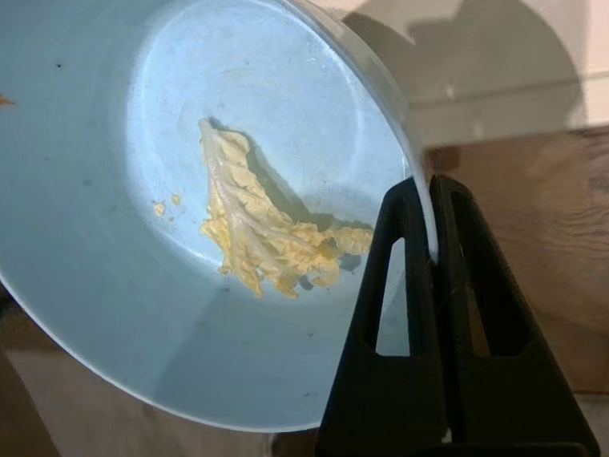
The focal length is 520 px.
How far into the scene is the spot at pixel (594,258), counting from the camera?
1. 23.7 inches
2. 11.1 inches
1
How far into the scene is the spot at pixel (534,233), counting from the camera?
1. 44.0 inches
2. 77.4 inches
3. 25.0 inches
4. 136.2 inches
3
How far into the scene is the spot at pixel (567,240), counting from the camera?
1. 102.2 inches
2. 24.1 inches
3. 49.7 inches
2
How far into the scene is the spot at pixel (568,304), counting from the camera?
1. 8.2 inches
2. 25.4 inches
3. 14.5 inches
2
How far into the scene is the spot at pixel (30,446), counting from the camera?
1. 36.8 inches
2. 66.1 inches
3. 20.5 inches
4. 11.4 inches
2
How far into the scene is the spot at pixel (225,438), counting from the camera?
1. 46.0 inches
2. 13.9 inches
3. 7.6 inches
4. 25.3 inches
1
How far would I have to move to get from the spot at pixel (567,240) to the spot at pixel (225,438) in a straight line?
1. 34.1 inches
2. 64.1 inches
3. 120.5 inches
1
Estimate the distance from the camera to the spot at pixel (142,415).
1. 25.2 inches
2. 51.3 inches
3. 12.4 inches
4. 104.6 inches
2
